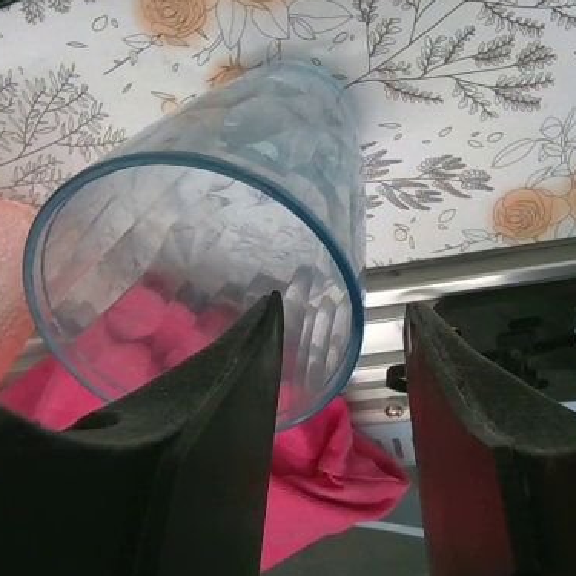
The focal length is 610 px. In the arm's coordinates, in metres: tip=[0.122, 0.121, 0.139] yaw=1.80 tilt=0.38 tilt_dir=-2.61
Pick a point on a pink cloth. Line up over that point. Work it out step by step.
Pink cloth: pixel (335, 483)
Spot straight below the gripper: (383, 134)
Offset right in the picture ≈ -0.017 m
Offset up in the picture ≈ -0.173 m
Picture right, in the arm's axes = (cos(yaw), sin(yaw)) = (cos(1.80), sin(1.80)) = (-0.227, 0.974)
Picture up, in the arm's axes = (-sin(yaw), cos(yaw)) = (-0.974, -0.227)
Move = offset right × picture right + offset up × picture up = -0.017 × (-0.227, 0.974) + (-0.173) × (-0.974, -0.227) = (0.172, 0.023) m
Goal = tip + move = (0.122, 0.121) + (0.172, 0.023) = (0.294, 0.144) m
Distance to move = √(0.172² + 0.023²) = 0.174 m
Lined up to begin with (within 0.02 m)? 0.174 ≥ 0.02, so no
